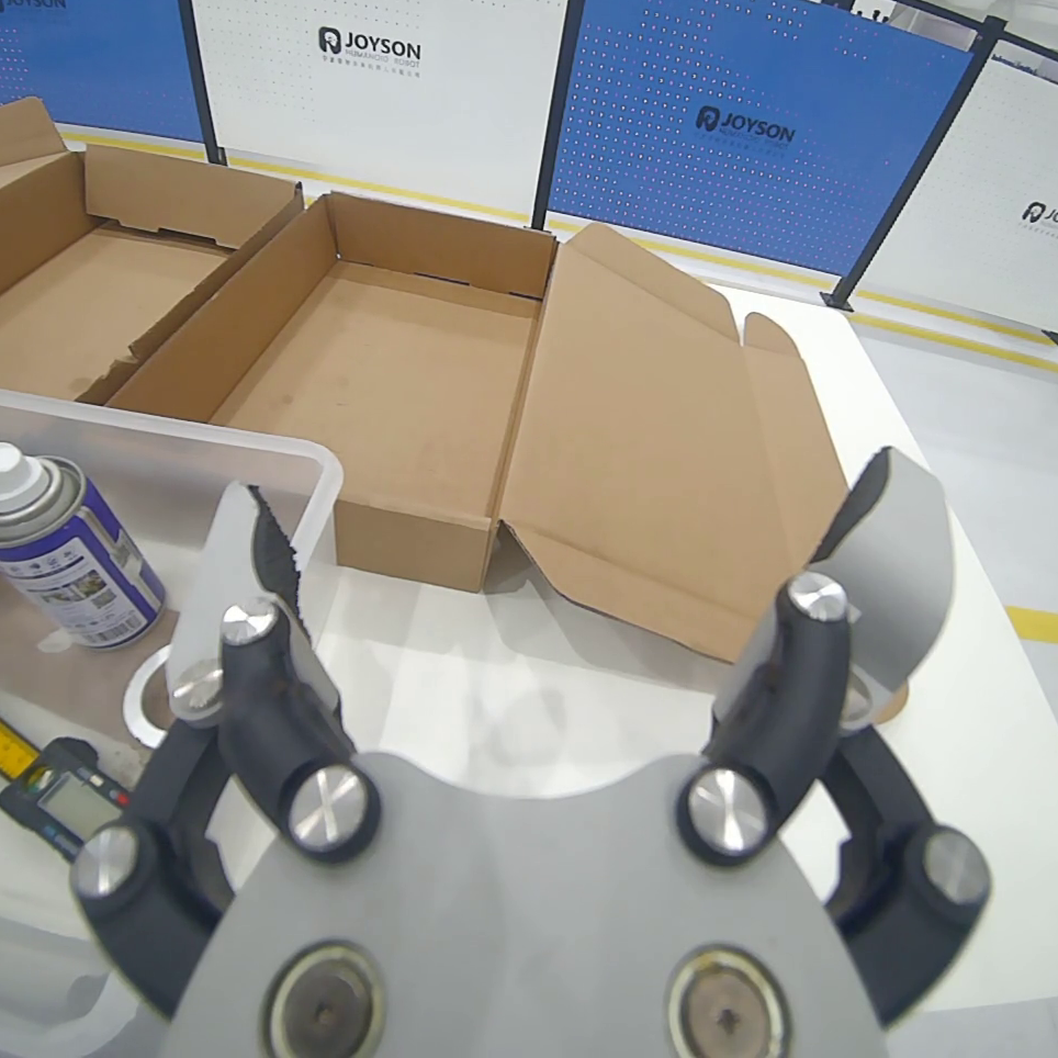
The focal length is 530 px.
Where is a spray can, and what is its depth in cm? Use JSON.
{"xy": [40, 520], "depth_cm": 18.2}
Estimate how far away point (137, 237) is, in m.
0.472
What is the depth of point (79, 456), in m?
0.234
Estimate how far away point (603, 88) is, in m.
1.978
